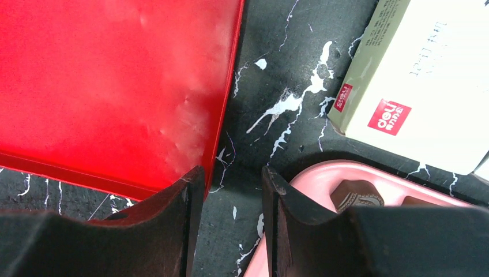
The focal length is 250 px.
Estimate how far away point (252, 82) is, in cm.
13.6
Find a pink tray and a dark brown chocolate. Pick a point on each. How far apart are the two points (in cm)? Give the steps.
Pink tray: pixel (318, 180), depth ≈ 14.5 cm
Dark brown chocolate: pixel (355, 193), depth ≈ 13.5 cm
Difference in the image plane ≈ 1.8 cm
Depth difference = 14.5 - 13.5 = 1.0 cm
Total distance = √(difference in the image plane² + depth difference²) = √(1.8² + 1.0²) = 2.1 cm
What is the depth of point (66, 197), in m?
0.18
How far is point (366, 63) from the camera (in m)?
0.10
